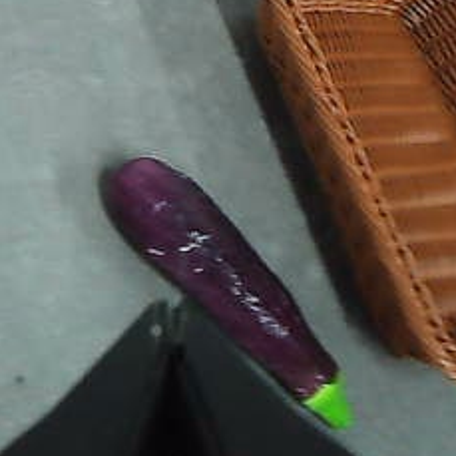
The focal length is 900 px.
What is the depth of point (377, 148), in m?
0.56
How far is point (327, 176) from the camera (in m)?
0.51
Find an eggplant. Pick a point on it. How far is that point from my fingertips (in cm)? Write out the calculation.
Where the fingertips would meet: at (169, 331), depth ≈ 13.3 cm
Eggplant: at (170, 222), depth ≈ 43.1 cm
Forward = object depth - fingertip depth = 43.1 - 13.3 = 29.8 cm
Right of the fingertips ≈ 0.0 cm
Down from the fingertips ≈ 0.8 cm
Straight-line distance = √(forward² + right² + down²) = √(29.8² + 0.0² + 0.8²) = 29.8 cm
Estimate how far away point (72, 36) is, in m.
0.51
